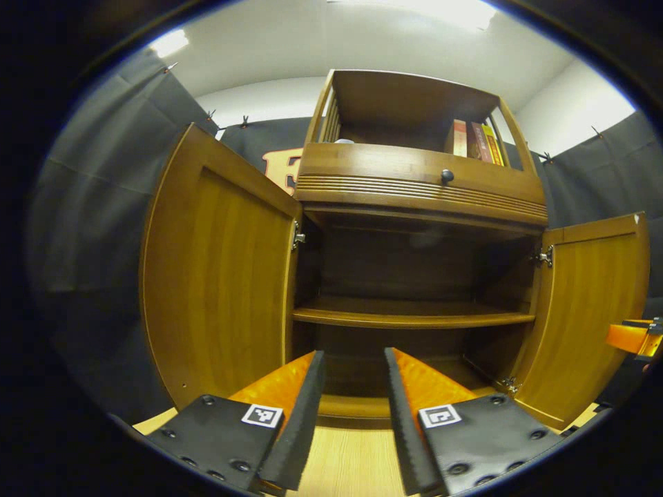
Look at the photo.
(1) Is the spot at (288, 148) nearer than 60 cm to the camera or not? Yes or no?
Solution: No
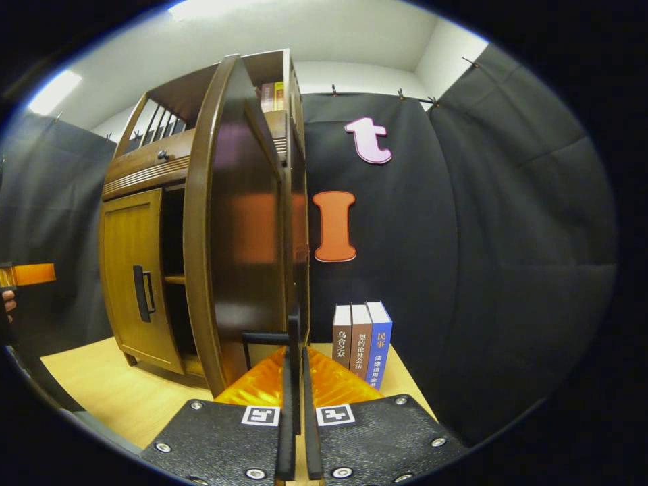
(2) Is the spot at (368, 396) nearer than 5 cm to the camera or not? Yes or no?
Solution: No
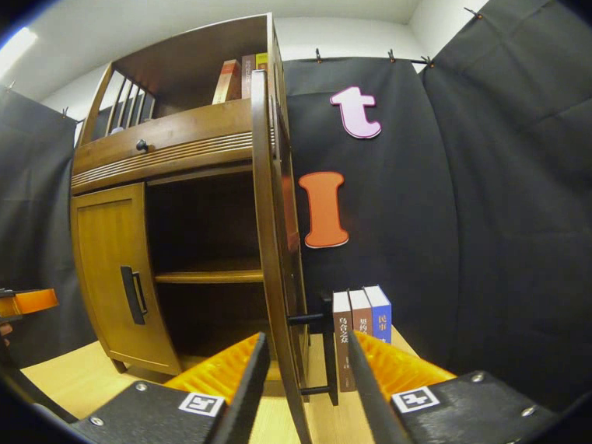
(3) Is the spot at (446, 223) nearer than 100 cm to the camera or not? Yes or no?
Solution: Yes
